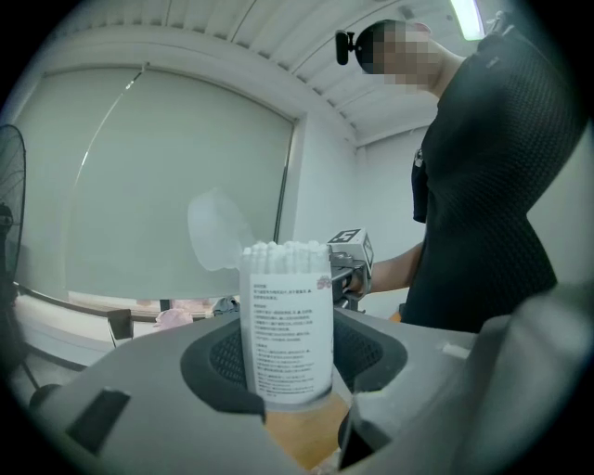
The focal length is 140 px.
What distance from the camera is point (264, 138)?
1238 mm

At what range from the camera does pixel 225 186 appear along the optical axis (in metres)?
1.066

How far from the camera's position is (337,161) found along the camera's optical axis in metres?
1.576

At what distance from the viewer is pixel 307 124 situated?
1.278m

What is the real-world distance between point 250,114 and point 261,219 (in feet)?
3.627

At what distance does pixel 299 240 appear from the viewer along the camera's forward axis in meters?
1.254

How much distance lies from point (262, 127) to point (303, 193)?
0.843 meters

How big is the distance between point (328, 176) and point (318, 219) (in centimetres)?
51.9

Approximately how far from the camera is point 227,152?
104.5cm

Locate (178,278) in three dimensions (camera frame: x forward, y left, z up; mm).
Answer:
(862, 901, -315)

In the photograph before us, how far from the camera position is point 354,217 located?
179.7 cm

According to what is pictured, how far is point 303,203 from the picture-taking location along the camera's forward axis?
127.6 cm

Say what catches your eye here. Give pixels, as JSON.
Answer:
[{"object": "cotton swab container", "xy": [286, 319]}]

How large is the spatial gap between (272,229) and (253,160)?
0.699 m

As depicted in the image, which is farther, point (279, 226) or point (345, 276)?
point (279, 226)

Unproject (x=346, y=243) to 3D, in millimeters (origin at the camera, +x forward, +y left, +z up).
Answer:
(244, -90, -11)

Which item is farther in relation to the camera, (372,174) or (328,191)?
(372,174)

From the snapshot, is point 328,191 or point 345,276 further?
point 328,191
